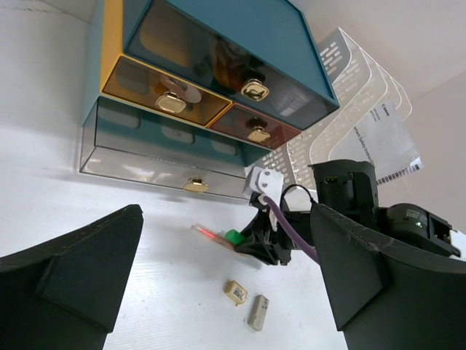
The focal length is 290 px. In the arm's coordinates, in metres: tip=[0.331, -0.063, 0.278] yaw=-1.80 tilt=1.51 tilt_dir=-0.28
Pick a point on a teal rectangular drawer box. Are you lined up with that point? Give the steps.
Teal rectangular drawer box: pixel (250, 52)
Spot straight below the gripper: (81, 298)
Offset right in the image ≈ 0.058 m
Offset up in the image ≈ 0.246 m
Image right, in the arm's axes = (cos(yaw), sin(yaw)) = (cos(-1.80), sin(-1.80)) = (-0.227, -0.974)
Image up, in the arm's axes = (-sin(yaw), cos(yaw)) = (0.974, -0.227)
Move = offset right × image right + offset up × image up = 0.058 × (-0.227, -0.974) + 0.246 × (0.974, -0.227) = (0.226, -0.112) m
Goal = tip + move = (0.331, -0.063) + (0.226, -0.112) = (0.557, -0.175) m
Length of the move = √(0.226² + (-0.112)²) = 0.252 m
Lined up (within 0.02 m)? 0.252 ≥ 0.02, so no
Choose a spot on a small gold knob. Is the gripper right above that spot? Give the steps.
Small gold knob: pixel (255, 90)
Spot straight below the gripper: (81, 298)
Offset right in the image ≈ 0.096 m
Offset up in the image ≈ 0.238 m
Image right, in the arm's axes = (cos(yaw), sin(yaw)) = (cos(-1.80), sin(-1.80)) = (-0.227, -0.974)
Image up, in the arm's axes = (-sin(yaw), cos(yaw)) = (0.974, -0.227)
Move = offset right × image right + offset up × image up = 0.096 × (-0.227, -0.974) + 0.238 × (0.974, -0.227) = (0.210, -0.148) m
Goal = tip + move = (0.331, -0.063) + (0.210, -0.148) = (0.541, -0.211) m
Length of the move = √(0.210² + (-0.148)²) = 0.257 m
Lined up (within 0.02 m)? 0.257 ≥ 0.02, so no
